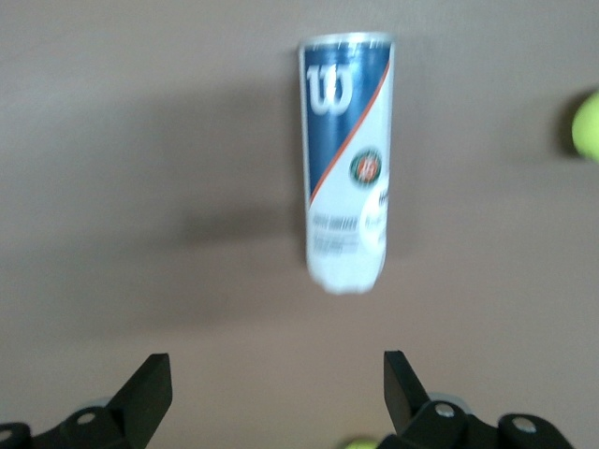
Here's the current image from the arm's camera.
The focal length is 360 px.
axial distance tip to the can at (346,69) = 11.0 centimeters.
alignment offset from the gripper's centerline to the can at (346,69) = 4.4 centimeters right, then 15.9 centimeters up.
